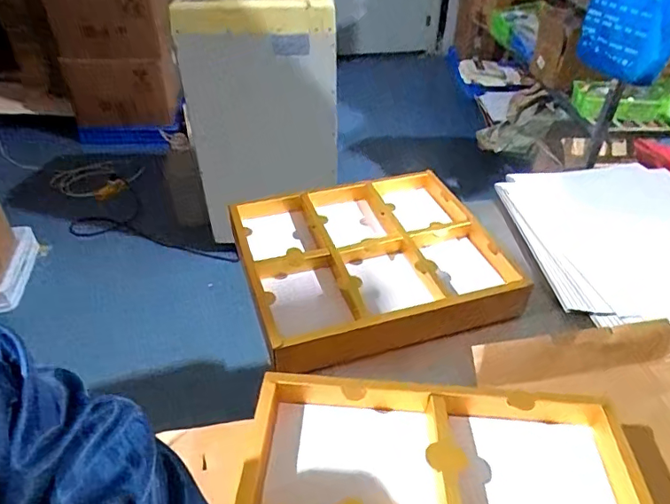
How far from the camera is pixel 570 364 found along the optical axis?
0.78 metres

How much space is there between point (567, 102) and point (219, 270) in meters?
1.61

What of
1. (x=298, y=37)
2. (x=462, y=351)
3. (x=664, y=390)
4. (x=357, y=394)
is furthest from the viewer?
(x=298, y=37)

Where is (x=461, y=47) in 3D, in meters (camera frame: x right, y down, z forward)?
(0.680, -1.100, 2.679)

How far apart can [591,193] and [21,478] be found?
1.16 meters

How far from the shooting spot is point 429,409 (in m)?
0.56

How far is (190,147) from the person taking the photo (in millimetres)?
2085

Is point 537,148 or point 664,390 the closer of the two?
point 664,390

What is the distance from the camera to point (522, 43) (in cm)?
236.6

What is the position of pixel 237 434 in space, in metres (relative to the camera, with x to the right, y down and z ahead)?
(-0.115, 0.217, 0.592)

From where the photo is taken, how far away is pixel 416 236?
0.93m

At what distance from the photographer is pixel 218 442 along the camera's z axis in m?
0.59

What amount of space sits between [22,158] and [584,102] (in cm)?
236.2

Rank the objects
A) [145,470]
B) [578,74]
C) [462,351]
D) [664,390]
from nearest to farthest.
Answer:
[145,470], [664,390], [462,351], [578,74]

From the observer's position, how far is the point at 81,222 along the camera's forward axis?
2036mm

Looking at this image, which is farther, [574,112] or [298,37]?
[574,112]

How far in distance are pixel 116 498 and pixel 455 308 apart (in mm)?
607

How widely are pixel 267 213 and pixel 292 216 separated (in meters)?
0.05

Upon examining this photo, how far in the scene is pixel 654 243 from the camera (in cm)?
109.3

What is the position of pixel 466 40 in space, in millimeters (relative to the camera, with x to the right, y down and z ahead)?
(709, -1138, 2680)

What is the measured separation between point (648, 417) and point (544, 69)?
188.0 centimetres

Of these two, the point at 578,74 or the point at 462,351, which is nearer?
the point at 462,351

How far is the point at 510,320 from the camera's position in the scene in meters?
0.87
